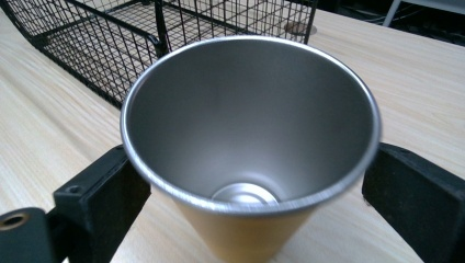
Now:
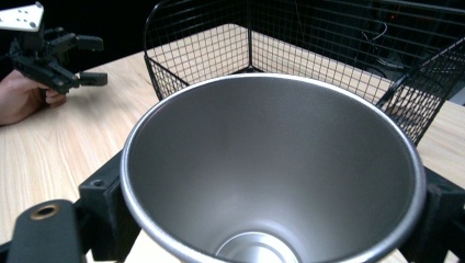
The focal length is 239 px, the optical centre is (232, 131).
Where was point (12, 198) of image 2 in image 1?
out of view
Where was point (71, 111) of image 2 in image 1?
out of view
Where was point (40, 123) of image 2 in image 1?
out of view
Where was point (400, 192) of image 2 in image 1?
on the gripper
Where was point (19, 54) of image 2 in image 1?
out of view
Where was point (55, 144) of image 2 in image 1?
out of view
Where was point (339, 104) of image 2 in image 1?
moved
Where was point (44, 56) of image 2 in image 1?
out of view
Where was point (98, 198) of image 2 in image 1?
on the gripper
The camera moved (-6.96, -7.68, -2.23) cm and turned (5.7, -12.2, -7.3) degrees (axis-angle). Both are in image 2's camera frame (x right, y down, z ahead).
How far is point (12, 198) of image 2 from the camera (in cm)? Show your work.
Same point in image 1: out of view, so can't triangulate
Depth by eye ≈ 30.0 cm
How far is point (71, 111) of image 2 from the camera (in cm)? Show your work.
Same point in image 1: out of view, so can't triangulate
Depth by eye ≈ 43.7 cm
